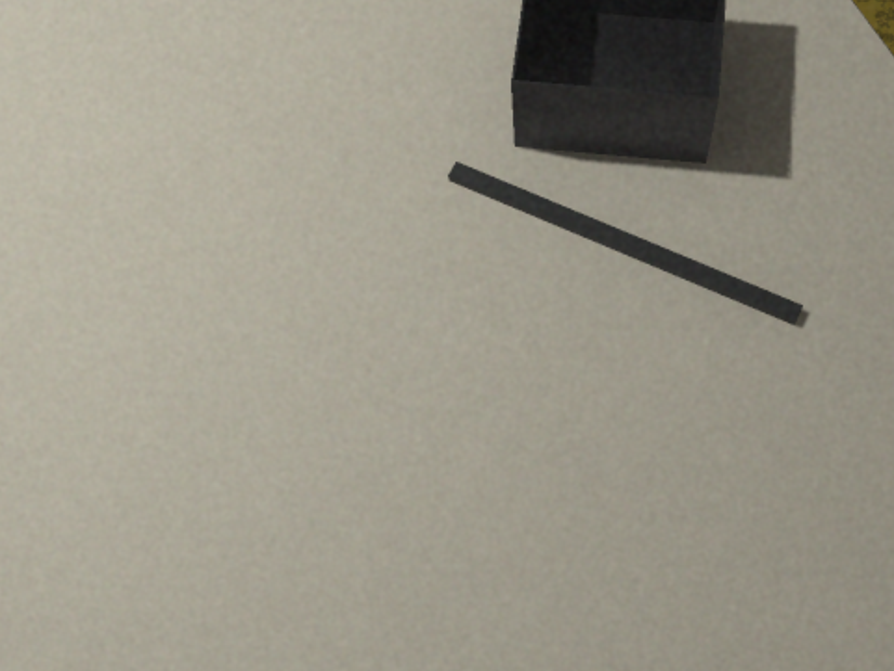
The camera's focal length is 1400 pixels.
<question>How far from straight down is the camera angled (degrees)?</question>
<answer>23</answer>
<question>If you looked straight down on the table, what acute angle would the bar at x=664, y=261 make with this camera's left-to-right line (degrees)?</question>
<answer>27</answer>
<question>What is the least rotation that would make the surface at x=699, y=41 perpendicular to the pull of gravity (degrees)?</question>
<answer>0</answer>
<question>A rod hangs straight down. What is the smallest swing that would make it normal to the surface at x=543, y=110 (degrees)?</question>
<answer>90</answer>
